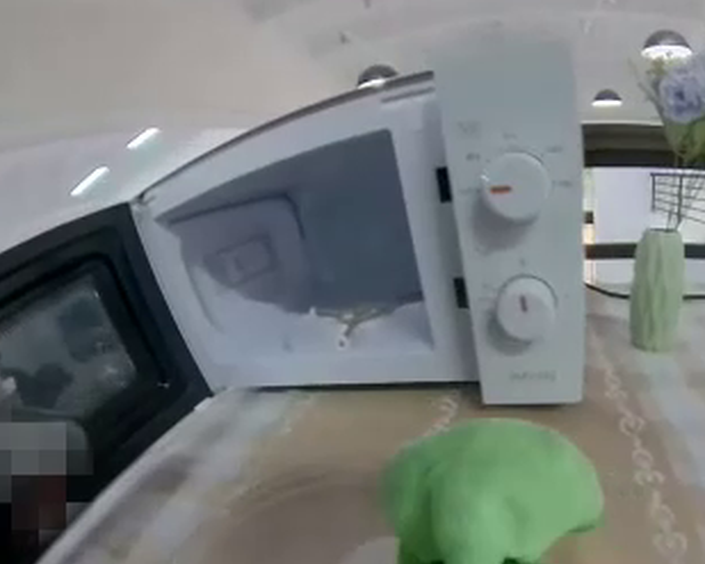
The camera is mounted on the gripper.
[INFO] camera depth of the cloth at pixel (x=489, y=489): 84 millimetres.
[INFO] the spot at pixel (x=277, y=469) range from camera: 277 millimetres.
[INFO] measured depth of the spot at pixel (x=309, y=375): 376 millimetres.
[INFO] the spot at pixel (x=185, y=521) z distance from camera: 248 millimetres.
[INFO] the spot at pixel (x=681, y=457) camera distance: 139 millimetres.
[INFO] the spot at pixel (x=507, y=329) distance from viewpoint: 205 millimetres.
